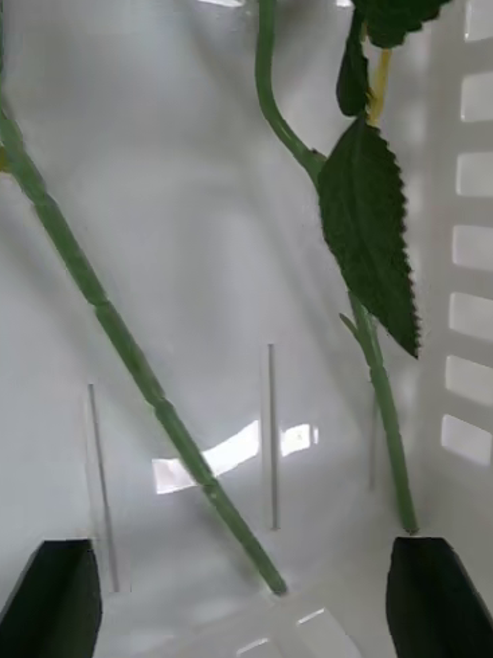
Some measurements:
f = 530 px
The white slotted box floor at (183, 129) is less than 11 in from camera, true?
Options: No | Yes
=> Yes
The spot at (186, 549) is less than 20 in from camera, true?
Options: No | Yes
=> Yes
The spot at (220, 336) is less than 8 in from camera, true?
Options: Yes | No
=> Yes
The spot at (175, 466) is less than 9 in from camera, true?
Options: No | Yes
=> Yes
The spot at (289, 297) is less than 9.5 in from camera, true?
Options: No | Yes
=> Yes
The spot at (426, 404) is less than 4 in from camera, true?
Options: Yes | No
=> No
